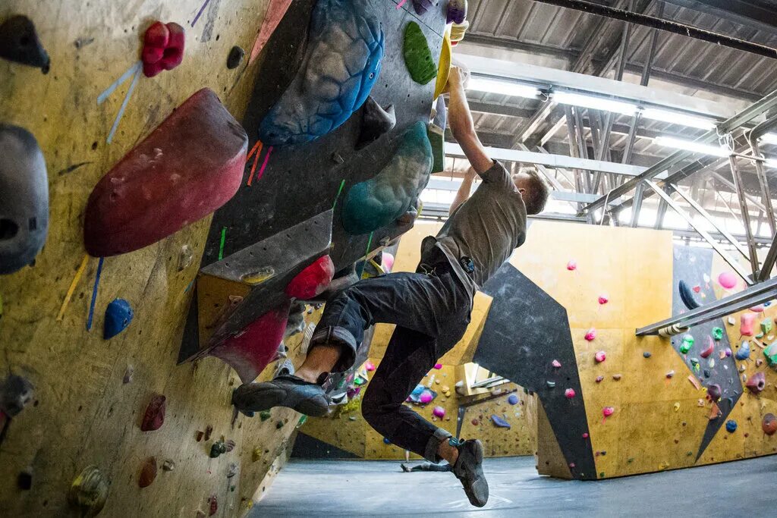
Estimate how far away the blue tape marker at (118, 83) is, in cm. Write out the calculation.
Edge pixels: (96, 100), (141, 65)
Real span parallel to the image plane ≈ 8.2 cm
Span in the image = √((141 − 96)² + (100 − 65)²) = 57 px
Focal length ≈ 550 px
Distance = focal length × real span / span in the image = 550 × 8.2 / 57 = 79.1 cm
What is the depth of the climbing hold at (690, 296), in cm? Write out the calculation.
Edge pixels: (679, 281), (695, 308)
Real span parallel to the image plane ≈ 28.4 cm
Span in the image = √((695 − 679)² + (308 − 281)²) = 31 px
Distance = focal length × real span / span in the image = 550 × 28.4 / 31 = 503.9 cm
